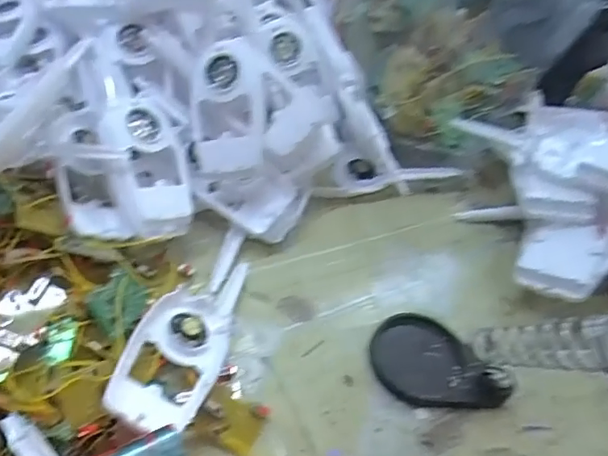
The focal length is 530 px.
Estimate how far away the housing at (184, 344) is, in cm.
36.0
